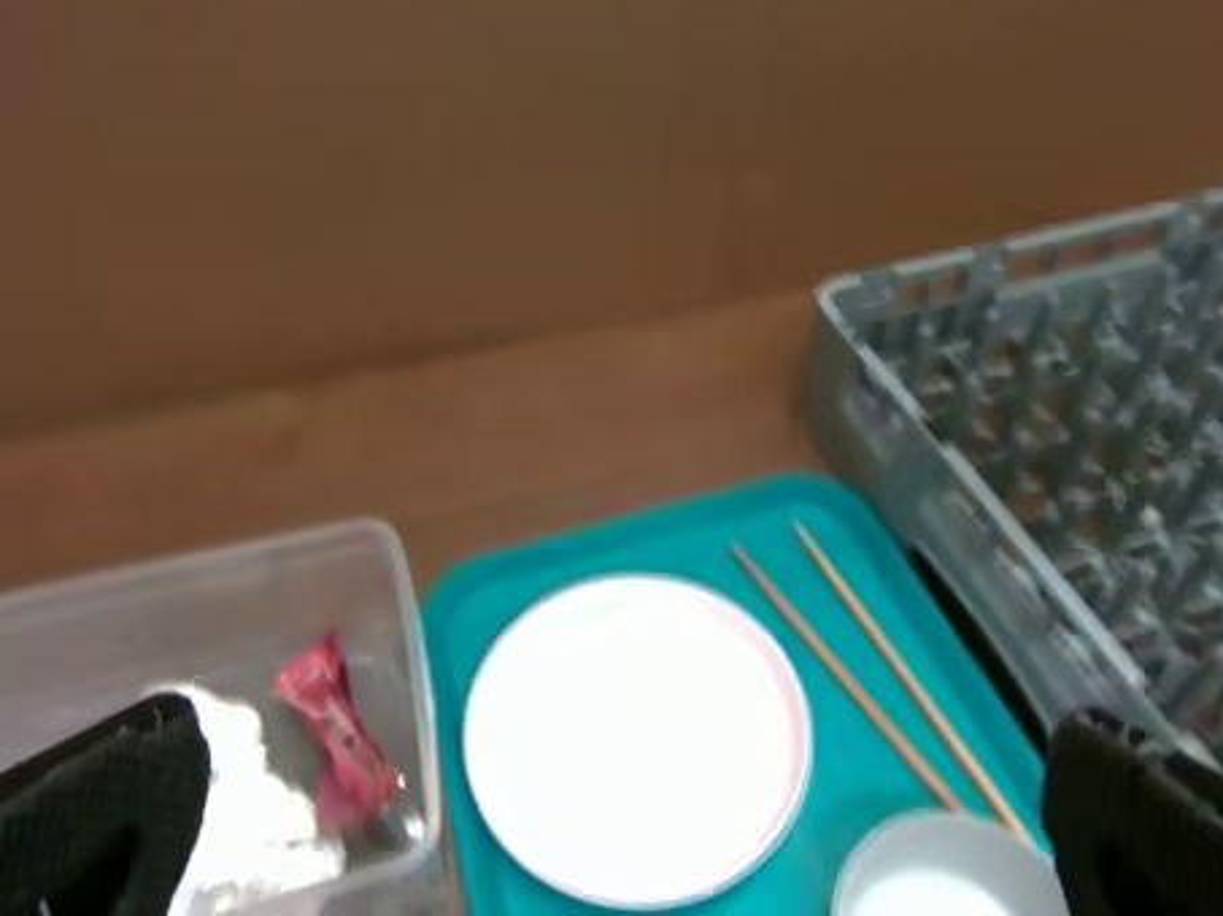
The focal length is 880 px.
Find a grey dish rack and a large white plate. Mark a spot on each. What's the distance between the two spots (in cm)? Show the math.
Grey dish rack: pixel (1127, 387), depth ≈ 64.8 cm
Large white plate: pixel (635, 709), depth ≈ 49.3 cm
Gap across the image ≈ 41.2 cm
Depth gap = 64.8 − 49.3 = 15.5 cm
Total distance = √(gap across the image² + depth gap²) = √(41.2² + 15.5²) = 44.0 cm
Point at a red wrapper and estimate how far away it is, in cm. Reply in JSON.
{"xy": [360, 784], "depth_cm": 42.1}
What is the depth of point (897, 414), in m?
0.551
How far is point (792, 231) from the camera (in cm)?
72.6
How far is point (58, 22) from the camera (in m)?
0.479
